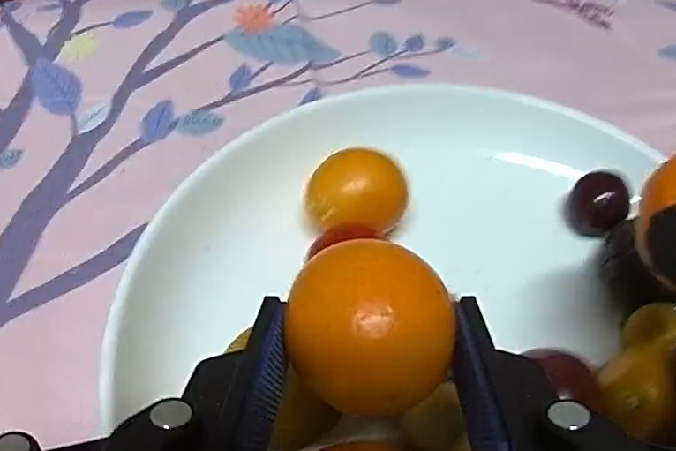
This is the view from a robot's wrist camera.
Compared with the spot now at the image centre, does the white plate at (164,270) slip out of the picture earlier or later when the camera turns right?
Earlier
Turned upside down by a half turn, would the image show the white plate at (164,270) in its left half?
No
